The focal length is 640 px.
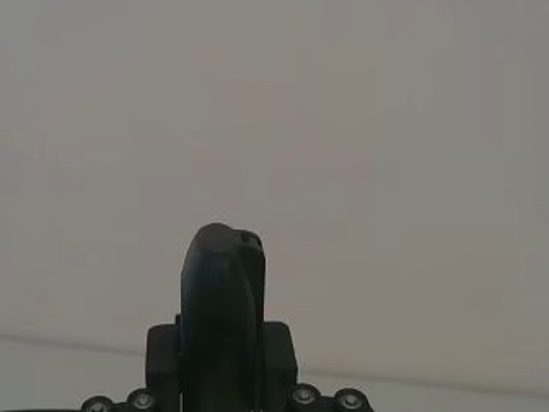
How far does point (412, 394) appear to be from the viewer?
48.9 centimetres

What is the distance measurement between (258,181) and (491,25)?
0.191 metres

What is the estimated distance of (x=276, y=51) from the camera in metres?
0.464

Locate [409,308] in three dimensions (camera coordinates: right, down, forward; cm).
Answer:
(10.4, 8.0, 51.3)

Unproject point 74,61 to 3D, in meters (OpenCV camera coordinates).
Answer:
(-0.157, -0.114, 0.490)

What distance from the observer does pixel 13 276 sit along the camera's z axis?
560mm

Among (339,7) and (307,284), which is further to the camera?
(307,284)

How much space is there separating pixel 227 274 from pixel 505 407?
1.270 feet

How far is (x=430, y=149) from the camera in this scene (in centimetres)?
46.9

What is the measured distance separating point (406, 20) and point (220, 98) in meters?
0.140

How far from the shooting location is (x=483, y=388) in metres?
0.521

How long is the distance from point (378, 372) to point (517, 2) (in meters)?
0.292

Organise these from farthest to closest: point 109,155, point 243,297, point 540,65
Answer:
point 109,155 → point 540,65 → point 243,297

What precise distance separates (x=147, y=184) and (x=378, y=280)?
198mm

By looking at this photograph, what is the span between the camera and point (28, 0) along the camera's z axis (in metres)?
0.482

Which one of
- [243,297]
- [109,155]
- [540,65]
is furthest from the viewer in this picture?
[109,155]

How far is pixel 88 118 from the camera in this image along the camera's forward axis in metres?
0.502

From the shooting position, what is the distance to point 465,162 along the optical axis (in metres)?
0.469

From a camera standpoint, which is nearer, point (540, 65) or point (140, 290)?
point (540, 65)

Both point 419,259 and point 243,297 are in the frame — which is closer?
point 243,297

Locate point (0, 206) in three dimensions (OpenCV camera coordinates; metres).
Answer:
(-0.241, 0.000, 0.540)

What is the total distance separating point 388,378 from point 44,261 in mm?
310

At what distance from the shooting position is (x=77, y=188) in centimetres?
52.2
